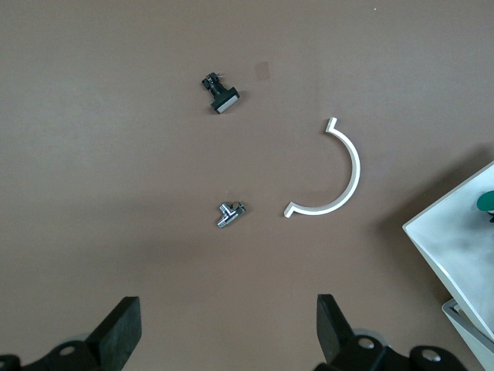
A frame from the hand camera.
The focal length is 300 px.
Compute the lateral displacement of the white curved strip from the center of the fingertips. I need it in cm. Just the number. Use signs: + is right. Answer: +17.1
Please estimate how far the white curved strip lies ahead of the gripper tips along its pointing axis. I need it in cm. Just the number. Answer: 38.0
